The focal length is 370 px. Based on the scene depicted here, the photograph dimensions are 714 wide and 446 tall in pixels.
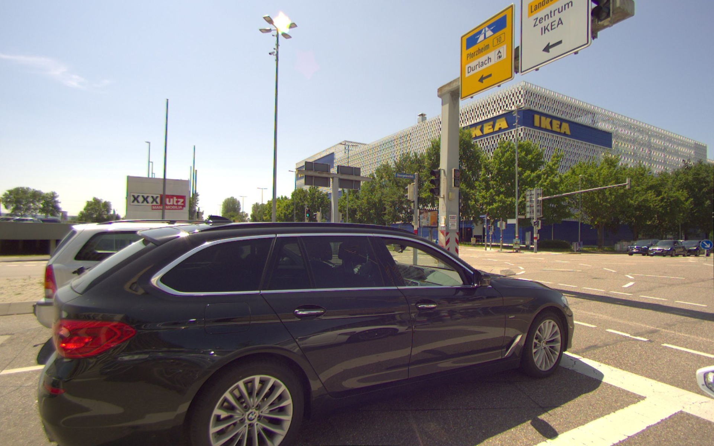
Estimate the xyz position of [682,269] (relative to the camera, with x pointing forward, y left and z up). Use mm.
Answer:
(14460, -12763, -1656)

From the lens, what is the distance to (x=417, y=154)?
3009 inches

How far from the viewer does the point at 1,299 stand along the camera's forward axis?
5978mm

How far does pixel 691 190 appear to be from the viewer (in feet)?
217

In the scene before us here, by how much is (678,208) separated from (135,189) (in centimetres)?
7253

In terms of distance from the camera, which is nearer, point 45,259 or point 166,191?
point 45,259

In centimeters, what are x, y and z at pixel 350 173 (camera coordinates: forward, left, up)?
(2888, 75, 395)

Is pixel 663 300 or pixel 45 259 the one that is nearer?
pixel 45 259

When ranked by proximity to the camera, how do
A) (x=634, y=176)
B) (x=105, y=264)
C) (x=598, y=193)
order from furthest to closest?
(x=598, y=193)
(x=634, y=176)
(x=105, y=264)

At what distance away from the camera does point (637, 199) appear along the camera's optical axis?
51974mm

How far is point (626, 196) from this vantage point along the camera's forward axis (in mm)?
47749

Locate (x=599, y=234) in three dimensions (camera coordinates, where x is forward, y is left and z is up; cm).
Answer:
(6744, -4413, -159)

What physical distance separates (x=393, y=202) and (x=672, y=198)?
43764 millimetres

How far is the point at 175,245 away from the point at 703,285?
13016 mm

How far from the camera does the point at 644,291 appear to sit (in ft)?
29.0

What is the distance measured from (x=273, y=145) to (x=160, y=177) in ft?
53.1

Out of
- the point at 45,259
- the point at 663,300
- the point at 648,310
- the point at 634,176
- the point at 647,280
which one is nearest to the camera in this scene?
the point at 45,259

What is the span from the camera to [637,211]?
55.8 metres

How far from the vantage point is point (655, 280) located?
10734 millimetres

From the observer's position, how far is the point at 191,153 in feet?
145

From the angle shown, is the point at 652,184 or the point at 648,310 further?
the point at 652,184

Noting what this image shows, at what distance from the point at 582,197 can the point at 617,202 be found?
4.18 metres

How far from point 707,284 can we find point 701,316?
5.25 metres
